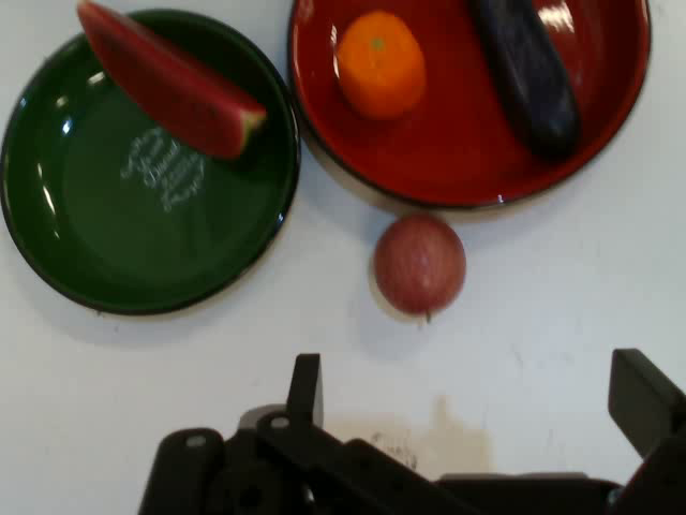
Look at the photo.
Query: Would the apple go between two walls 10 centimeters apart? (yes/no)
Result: yes
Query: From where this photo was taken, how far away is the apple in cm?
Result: 40.7 centimeters
